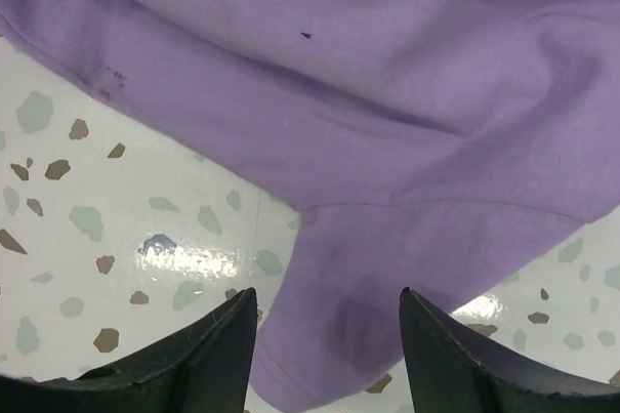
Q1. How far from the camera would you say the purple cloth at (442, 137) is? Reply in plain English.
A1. The purple cloth sits about 187 millimeters away.

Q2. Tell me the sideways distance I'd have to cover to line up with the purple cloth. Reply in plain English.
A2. Looks like 53 millimeters to the right.

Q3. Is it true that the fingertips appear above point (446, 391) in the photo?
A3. Yes.

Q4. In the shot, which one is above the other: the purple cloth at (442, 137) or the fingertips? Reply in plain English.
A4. In the shot, the purple cloth at (442, 137) is above the fingertips.

